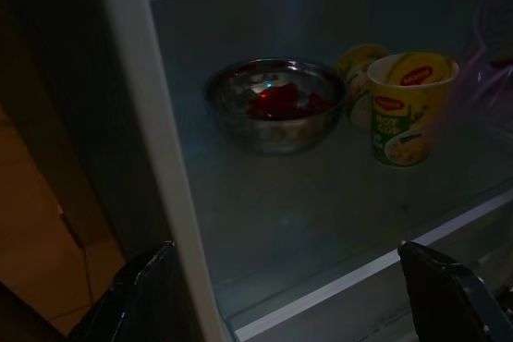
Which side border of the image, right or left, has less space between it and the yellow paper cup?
Right
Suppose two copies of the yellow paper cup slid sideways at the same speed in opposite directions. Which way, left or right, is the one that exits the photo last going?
Left
